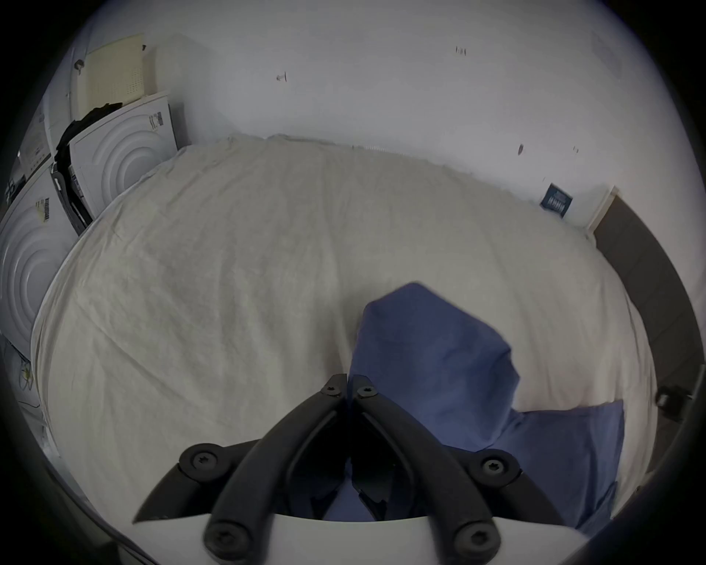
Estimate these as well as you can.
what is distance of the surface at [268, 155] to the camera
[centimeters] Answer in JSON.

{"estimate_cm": 49.6}

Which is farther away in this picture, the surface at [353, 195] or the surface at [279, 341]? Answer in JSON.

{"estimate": "surface at [353, 195]"}

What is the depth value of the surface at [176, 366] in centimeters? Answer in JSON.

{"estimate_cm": 15.5}

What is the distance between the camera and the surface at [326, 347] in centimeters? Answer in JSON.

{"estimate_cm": 19.2}

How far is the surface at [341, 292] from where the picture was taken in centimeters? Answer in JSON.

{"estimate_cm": 23.2}

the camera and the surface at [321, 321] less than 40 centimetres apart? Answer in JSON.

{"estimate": true}

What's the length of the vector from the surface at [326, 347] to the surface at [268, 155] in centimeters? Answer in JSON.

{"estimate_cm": 56.8}

